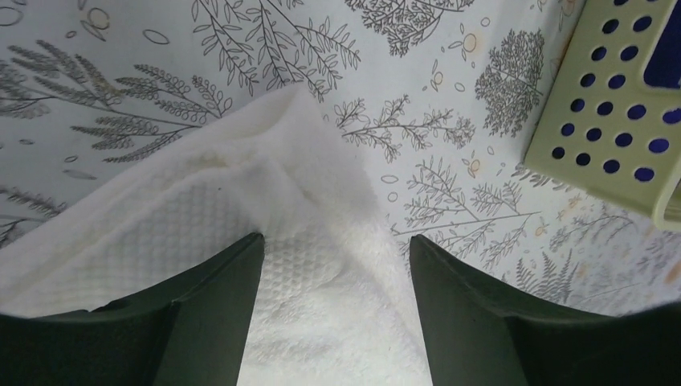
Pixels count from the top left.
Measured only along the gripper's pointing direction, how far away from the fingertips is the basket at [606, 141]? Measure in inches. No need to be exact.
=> 3 inches
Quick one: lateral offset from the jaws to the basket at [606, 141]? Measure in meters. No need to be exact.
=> Right by 0.15 meters
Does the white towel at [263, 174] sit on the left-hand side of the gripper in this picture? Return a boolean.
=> True
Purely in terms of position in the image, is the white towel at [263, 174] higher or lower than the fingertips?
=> Higher
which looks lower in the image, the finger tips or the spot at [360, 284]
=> The spot at [360, 284]
